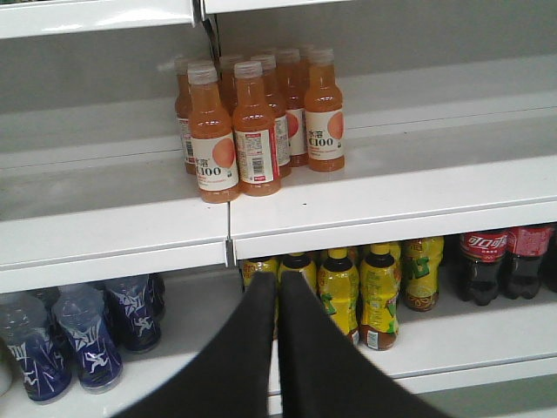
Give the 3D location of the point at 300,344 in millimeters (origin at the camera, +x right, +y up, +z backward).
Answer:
(4, -27, -80)

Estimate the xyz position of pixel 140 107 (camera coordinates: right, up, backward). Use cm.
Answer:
(-25.8, 16.9, -81.9)

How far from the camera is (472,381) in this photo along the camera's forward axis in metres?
0.699

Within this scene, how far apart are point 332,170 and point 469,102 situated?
35.8cm

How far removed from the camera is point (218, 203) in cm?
65.8

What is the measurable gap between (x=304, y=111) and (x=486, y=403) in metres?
0.736

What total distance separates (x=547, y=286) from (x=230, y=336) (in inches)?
37.85

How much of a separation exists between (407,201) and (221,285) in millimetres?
503

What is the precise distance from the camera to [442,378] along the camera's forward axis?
69.8cm

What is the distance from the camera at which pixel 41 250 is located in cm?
57.4

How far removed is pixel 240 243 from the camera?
56.4 centimetres

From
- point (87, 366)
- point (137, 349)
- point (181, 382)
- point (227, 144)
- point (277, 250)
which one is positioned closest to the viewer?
point (181, 382)

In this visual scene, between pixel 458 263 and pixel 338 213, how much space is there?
37.3 centimetres

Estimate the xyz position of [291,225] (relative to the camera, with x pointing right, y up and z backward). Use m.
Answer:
(0.019, -0.040, -0.577)

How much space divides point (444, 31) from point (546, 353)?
1.943 feet

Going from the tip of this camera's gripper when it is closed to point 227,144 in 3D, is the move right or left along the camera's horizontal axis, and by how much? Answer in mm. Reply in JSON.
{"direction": "left", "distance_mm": 72}

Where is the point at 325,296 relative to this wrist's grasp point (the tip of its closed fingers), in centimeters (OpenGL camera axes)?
(8.0, -13.6, -59.1)

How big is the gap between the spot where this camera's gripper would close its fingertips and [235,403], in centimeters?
6.0

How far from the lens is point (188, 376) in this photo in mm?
69

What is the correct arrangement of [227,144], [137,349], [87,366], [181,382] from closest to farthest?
[181,382] < [227,144] < [87,366] < [137,349]

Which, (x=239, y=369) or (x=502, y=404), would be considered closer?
(x=239, y=369)

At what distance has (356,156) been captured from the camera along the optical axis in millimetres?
786

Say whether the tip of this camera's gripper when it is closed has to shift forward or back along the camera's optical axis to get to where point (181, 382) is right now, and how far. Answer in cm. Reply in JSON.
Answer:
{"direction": "back", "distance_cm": 5.4}

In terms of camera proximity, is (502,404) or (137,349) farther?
(502,404)

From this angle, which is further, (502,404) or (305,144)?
(502,404)

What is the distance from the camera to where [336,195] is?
2.127ft

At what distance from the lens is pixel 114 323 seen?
75.8 centimetres
